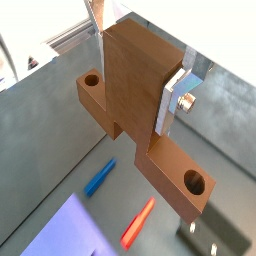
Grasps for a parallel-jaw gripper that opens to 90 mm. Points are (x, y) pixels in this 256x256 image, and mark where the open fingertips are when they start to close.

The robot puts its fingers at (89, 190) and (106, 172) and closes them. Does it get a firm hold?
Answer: No

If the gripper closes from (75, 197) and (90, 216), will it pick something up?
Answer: No

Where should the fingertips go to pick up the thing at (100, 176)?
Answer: [[95, 171], [106, 184]]

